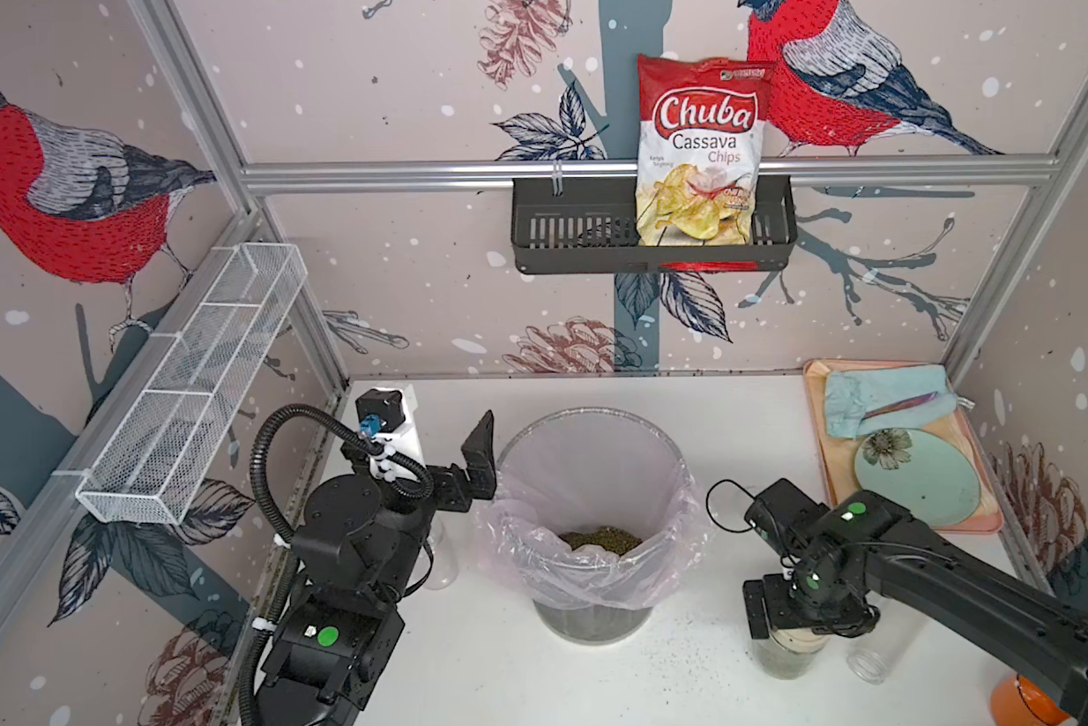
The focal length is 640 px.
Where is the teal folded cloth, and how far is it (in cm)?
(862, 401), 118.7 cm
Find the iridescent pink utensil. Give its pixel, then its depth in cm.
(875, 412), 116.7 cm
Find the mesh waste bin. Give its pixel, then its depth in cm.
(588, 624), 84.7 cm
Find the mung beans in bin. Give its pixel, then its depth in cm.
(611, 539), 99.0 cm
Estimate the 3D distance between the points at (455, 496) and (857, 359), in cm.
93.5
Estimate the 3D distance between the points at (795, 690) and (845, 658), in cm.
8.4
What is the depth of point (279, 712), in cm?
46.0
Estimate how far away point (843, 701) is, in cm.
85.9
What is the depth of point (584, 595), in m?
0.72
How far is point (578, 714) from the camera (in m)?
0.84
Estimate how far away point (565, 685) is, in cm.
87.0
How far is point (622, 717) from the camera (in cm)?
83.9
